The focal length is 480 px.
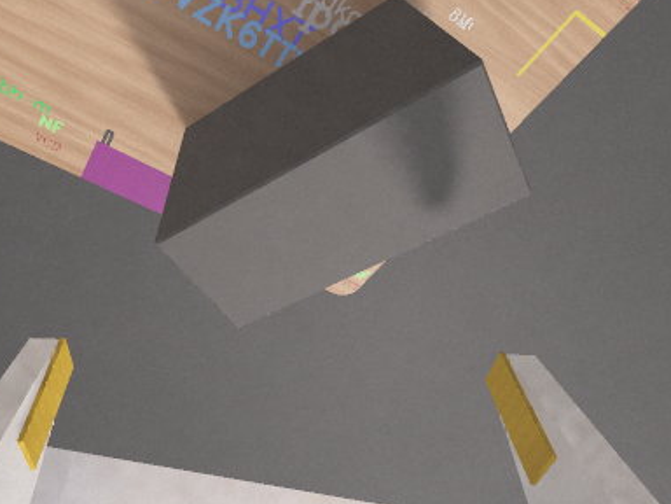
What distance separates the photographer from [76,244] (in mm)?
221

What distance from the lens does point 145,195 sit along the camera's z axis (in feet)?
0.684

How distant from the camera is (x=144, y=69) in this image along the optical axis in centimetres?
17.3

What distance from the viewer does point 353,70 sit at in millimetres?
144

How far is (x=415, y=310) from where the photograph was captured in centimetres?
28.2

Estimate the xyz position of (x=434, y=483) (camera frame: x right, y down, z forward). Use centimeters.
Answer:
(7.3, 17.9, 41.1)

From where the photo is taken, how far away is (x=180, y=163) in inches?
6.47

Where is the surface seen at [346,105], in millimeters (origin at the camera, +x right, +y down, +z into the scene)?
(3, -40, 130)

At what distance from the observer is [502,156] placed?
0.424 ft

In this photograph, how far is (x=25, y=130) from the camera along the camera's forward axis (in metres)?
0.180

